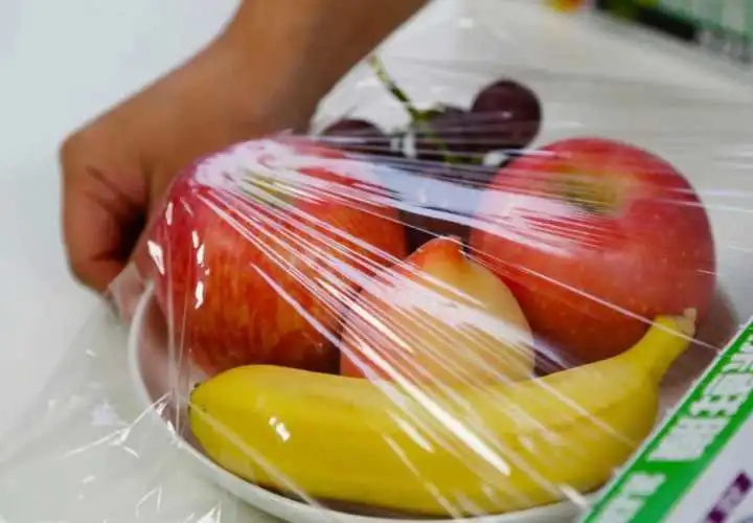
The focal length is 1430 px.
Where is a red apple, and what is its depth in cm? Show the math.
Location: (268, 252)
Edges: (174, 334), (370, 166)
Span in the image = √((370 − 174)² + (334 − 166)²) = 258 px
True span ≈ 8.4 cm
Distance = focal length × true span / span in the image = 1430 × 8.4 / 258 = 46.6 cm
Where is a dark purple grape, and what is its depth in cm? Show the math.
Location: (358, 137)
Edges: (322, 131), (391, 144)
Span in the image = √((391 − 322)² + (144 − 131)²) = 70 px
True span ≈ 2.7 cm
Distance = focal length × true span / span in the image = 1430 × 2.7 / 70 = 55.2 cm
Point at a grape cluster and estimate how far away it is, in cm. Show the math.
Location: (447, 152)
Edges: (332, 145), (541, 114)
Span in the image = √((541 − 332)² + (145 − 114)²) = 211 px
True span ≈ 8.1 cm
Distance = focal length × true span / span in the image = 1430 × 8.1 / 211 = 54.9 cm
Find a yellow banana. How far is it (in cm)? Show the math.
Location: (436, 432)
Edges: (202, 445), (654, 419)
Span in the image = √((654 − 202)² + (445 − 419)²) = 453 px
True span ≈ 13.3 cm
Distance = focal length × true span / span in the image = 1430 × 13.3 / 453 = 42.0 cm
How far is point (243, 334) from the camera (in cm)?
45.5
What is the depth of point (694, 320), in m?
0.452
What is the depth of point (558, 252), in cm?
45.7
